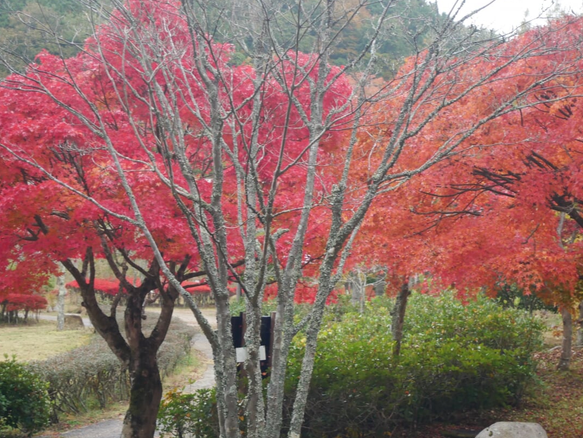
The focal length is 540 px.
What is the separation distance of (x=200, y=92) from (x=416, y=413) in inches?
184

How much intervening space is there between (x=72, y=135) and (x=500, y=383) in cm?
663

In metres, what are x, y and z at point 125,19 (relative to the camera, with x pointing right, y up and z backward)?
(-1.26, 1.52, -4.15)

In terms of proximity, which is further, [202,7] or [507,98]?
[507,98]

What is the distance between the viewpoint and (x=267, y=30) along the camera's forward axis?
3481 millimetres

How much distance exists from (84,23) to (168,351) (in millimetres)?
10028

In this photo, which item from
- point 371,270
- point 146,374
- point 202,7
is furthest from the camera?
point 371,270

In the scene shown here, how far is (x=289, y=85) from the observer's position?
538 cm

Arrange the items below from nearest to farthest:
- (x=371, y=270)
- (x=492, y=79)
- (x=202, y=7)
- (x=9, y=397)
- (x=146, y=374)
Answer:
(x=202, y=7)
(x=492, y=79)
(x=146, y=374)
(x=9, y=397)
(x=371, y=270)

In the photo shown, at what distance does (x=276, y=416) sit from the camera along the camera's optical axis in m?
3.48

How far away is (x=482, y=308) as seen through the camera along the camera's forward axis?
10.7m

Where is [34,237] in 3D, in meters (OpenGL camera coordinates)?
(-2.87, -0.21, -6.10)

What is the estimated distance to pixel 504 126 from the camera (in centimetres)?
572

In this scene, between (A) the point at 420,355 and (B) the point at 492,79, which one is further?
(A) the point at 420,355

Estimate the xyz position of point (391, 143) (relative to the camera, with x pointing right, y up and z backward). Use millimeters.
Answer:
(659, 495, -3556)

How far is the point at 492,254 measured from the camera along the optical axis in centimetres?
604

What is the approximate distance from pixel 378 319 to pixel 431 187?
22.8 feet

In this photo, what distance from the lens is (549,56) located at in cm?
564

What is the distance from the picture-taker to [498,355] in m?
7.42

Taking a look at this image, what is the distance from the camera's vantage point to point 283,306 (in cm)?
360

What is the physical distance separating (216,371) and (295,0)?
8.17 feet

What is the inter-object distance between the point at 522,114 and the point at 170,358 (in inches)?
415

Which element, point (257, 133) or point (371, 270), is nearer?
point (257, 133)
